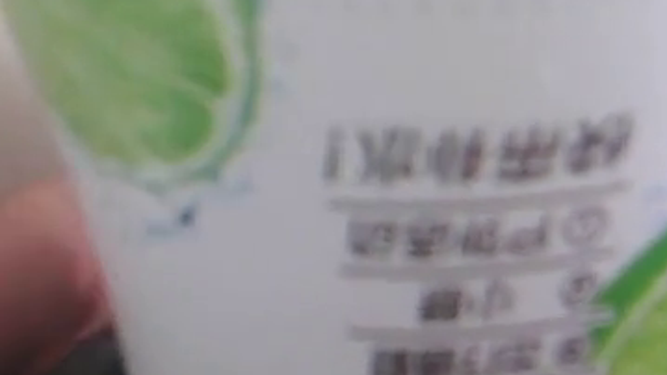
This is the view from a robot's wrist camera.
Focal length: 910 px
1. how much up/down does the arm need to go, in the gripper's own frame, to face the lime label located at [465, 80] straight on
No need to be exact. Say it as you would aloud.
up five centimetres
